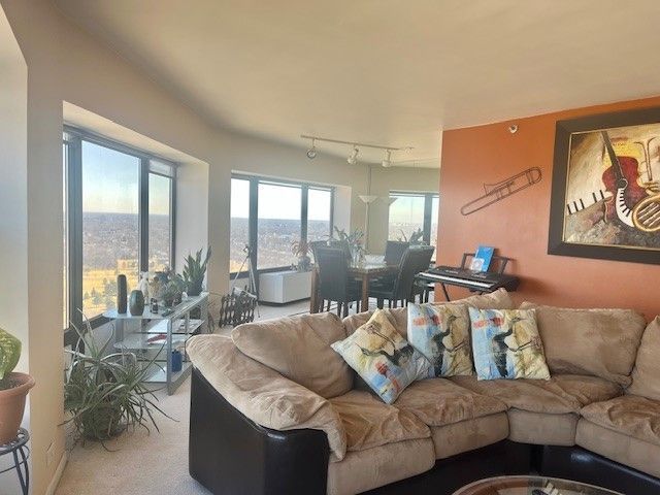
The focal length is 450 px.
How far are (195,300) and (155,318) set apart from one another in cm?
75

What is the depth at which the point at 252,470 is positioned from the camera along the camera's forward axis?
1.85 meters

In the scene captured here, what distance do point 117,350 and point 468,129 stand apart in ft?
12.6

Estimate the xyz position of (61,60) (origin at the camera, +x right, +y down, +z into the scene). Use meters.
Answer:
(-1.32, -0.92, 2.24)

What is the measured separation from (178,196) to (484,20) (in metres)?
4.02

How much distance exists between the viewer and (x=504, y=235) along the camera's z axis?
437 centimetres

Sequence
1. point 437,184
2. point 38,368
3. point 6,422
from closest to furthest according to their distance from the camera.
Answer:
point 6,422
point 38,368
point 437,184

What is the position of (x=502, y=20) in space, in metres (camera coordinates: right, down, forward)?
(0.80, -1.06, 2.11)

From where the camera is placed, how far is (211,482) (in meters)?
2.18

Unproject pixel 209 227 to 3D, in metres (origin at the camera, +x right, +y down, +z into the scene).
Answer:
(-1.39, -0.23, 5.25)

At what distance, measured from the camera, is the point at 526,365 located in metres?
2.72

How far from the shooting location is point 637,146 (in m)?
3.46

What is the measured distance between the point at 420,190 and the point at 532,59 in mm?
5682

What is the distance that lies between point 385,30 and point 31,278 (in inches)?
79.3

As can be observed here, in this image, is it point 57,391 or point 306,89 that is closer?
point 57,391

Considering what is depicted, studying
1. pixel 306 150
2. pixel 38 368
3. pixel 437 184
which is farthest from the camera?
pixel 437 184

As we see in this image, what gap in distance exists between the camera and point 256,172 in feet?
20.0

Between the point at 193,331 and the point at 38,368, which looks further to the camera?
the point at 193,331

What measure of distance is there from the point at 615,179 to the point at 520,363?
6.10 feet

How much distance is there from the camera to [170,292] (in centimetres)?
373

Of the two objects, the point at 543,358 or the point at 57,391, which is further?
the point at 543,358

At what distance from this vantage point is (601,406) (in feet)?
7.66

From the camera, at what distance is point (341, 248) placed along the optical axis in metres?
5.64
